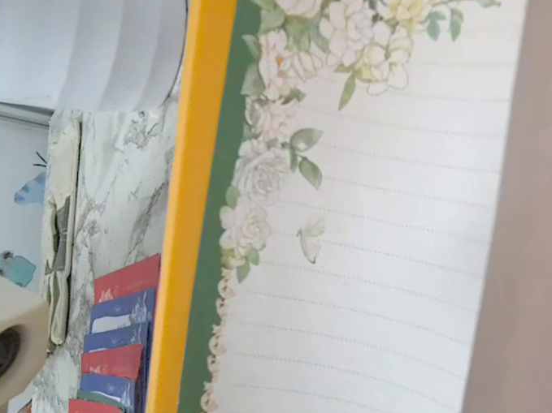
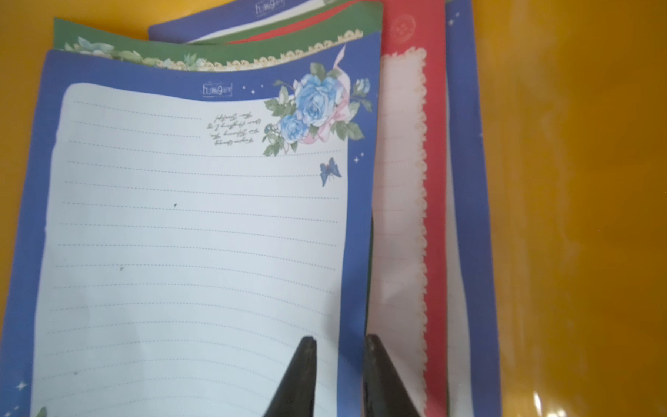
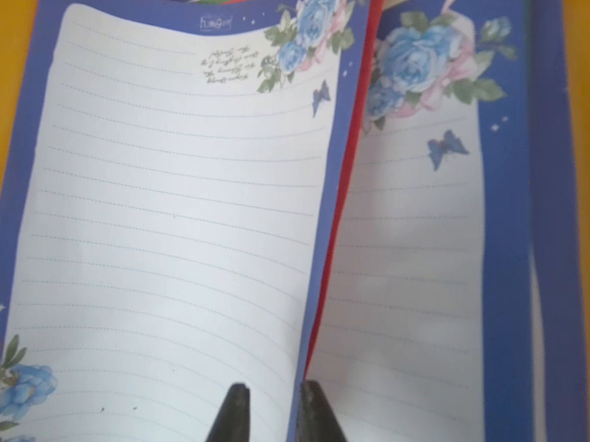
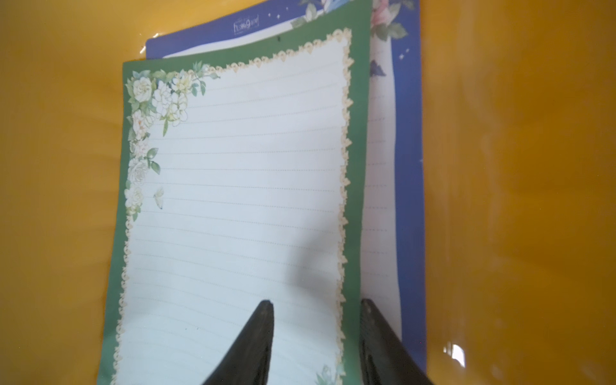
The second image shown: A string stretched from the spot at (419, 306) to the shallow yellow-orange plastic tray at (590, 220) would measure 59 mm.
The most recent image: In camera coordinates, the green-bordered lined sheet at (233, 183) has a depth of 120 mm.
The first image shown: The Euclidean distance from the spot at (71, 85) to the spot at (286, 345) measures 275 mm.
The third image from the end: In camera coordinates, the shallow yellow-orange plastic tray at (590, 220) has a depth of 78 mm.
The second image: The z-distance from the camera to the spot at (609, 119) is 74 mm.
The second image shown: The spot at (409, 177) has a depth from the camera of 95 mm.
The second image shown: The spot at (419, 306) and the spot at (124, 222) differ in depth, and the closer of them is the spot at (419, 306).
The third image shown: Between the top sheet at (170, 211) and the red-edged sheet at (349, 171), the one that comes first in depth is the red-edged sheet.
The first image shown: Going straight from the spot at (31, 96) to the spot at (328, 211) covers 281 mm.
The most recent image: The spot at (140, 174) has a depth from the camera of 145 mm.
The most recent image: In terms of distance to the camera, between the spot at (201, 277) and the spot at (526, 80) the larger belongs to the spot at (201, 277).
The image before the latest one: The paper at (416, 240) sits 110 mm from the camera.
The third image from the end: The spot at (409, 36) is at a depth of 95 mm.
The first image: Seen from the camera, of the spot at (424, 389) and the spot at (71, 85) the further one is the spot at (71, 85).
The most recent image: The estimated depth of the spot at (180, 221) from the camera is 134 mm.
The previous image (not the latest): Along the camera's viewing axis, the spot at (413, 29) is 112 mm out.
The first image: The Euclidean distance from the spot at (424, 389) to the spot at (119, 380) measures 325 mm.
